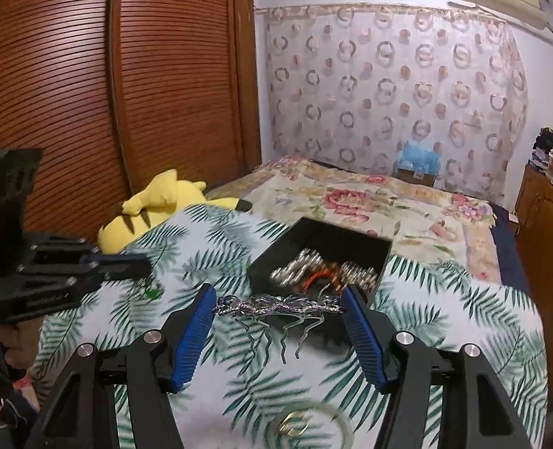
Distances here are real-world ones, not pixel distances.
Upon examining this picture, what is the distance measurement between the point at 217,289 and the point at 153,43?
1049mm

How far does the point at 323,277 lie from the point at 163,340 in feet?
0.769

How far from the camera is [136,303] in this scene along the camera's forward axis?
284 millimetres

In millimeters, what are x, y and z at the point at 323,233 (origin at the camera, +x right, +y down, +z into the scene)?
(63, 11, 327)

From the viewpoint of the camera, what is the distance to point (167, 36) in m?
0.762

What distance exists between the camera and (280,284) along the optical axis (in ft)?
0.758

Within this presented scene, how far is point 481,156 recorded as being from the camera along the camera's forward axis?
1.355 meters

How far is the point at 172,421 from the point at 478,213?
1.408 metres

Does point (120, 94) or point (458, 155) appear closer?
point (120, 94)

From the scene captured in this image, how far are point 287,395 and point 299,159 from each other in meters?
1.481

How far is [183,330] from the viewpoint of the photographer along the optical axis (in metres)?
0.081

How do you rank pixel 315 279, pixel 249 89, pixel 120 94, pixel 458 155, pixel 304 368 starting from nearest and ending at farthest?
pixel 304 368
pixel 315 279
pixel 120 94
pixel 458 155
pixel 249 89

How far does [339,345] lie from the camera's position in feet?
0.740

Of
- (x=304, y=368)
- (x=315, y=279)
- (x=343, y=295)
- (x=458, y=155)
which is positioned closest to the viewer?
(x=343, y=295)

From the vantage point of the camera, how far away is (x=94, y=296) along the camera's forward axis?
289mm

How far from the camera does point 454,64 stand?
1.180 metres

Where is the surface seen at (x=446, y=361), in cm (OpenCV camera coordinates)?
(6.1, 4.9, 6.2)

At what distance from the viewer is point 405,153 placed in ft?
5.726

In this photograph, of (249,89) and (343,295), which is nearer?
(343,295)

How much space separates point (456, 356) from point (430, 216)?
1.119 metres

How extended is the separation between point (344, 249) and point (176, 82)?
1056 mm

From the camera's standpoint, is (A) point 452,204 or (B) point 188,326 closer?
(B) point 188,326

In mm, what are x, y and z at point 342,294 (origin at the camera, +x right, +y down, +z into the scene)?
(33, 34, 114)
